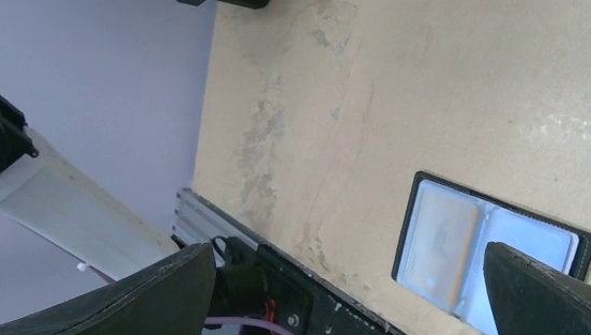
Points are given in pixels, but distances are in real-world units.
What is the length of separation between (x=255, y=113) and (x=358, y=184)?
229 mm

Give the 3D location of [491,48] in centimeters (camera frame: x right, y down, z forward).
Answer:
(15.5, -9.4, 35.2)

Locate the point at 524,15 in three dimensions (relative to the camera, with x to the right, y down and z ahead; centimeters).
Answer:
(17.0, -11.4, 33.0)

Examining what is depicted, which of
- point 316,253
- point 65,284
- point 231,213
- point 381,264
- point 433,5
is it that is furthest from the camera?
point 65,284

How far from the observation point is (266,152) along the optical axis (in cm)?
61.8

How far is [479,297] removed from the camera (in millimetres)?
343

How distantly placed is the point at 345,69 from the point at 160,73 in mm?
369

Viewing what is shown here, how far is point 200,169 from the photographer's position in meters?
0.779

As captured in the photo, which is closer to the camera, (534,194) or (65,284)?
(534,194)

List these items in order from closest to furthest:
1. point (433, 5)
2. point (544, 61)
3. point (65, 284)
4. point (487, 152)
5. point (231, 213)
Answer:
point (544, 61)
point (487, 152)
point (433, 5)
point (231, 213)
point (65, 284)

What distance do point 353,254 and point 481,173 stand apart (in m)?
0.170

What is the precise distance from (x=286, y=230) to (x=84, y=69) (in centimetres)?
37.9

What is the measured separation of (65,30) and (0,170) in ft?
1.269

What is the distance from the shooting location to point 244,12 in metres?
0.680

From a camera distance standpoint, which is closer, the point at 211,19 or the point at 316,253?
the point at 316,253

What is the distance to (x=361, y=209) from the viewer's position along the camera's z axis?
1.530ft

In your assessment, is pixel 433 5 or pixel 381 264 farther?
pixel 381 264

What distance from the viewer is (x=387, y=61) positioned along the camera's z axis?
17.54 inches

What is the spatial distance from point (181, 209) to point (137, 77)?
0.228 meters

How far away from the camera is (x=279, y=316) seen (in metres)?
0.557

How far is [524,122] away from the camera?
1.073 ft

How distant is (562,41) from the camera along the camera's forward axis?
12.03 inches

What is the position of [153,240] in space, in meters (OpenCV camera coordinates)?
(-0.134, 0.070, 0.462)
